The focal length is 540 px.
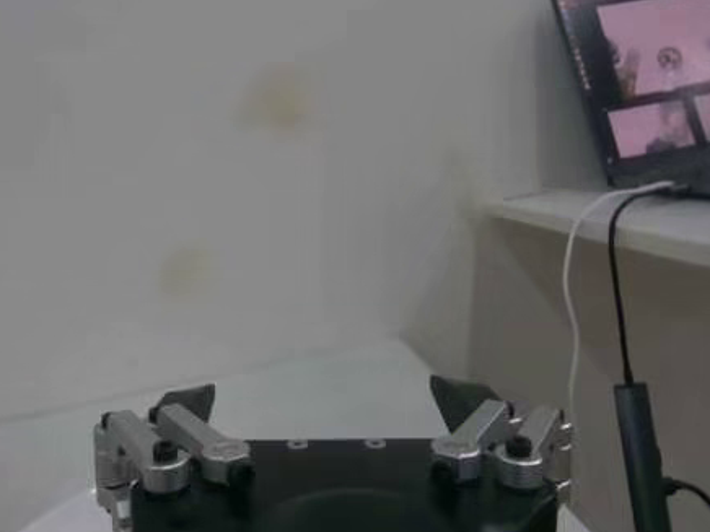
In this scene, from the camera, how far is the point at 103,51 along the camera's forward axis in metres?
0.56

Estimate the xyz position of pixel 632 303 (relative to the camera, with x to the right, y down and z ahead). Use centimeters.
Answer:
(37.6, 5.1, 77.2)

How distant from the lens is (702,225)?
434 millimetres

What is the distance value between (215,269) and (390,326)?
0.781 ft

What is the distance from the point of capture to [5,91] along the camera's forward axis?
53.9 cm

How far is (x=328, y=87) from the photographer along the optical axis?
2.089 feet

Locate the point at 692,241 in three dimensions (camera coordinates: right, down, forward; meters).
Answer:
(0.233, -0.017, 0.396)

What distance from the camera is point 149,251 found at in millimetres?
610

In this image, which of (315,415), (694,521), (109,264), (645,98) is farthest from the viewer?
(694,521)

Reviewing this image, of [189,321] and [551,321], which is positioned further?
[551,321]

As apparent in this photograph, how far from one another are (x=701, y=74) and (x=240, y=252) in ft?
1.95

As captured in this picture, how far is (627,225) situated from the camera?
46.8 centimetres

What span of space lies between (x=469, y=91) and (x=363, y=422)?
0.42 meters

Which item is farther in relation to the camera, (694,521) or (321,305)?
(694,521)

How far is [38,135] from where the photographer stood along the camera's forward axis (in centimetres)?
55.6

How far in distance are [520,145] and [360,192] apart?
0.725ft

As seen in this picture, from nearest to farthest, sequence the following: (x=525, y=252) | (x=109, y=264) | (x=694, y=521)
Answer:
1. (x=109, y=264)
2. (x=525, y=252)
3. (x=694, y=521)

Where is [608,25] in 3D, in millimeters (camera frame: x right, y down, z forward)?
(302, -290, 676)

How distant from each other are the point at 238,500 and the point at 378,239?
22.13 inches

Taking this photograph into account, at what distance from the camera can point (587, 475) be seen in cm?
82.6

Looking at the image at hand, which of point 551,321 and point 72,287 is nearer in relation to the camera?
point 72,287

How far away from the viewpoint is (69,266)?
0.59 metres

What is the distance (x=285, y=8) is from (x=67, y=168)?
12.07 inches
